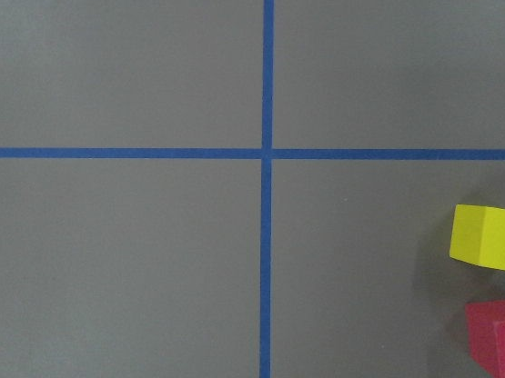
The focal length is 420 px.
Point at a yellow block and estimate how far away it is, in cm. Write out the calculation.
Location: (479, 242)
Edges: (478, 265), (485, 206)
Size in the image = sqrt((485 - 478)^2 + (265 - 206)^2) = 59 px
Real size ≈ 4.8 cm
Distance = focal length * real size / size in the image = 420 * 4.8 / 59 = 34.2 cm
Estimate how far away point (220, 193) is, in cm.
41.1
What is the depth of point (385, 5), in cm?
40.6
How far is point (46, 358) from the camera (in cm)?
41.7
